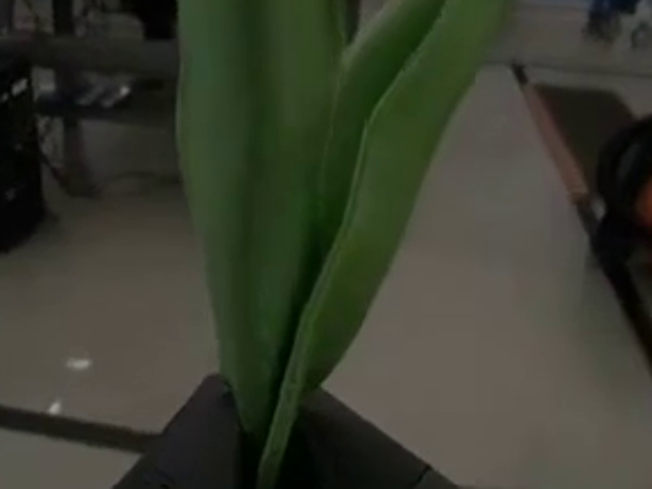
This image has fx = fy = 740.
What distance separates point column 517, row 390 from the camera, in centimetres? 192.8 centimetres
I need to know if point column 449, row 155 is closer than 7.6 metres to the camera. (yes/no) Yes
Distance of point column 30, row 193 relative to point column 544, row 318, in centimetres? 158.1 centimetres
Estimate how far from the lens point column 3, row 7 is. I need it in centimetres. 239.8 centimetres
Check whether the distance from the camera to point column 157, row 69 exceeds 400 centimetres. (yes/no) No
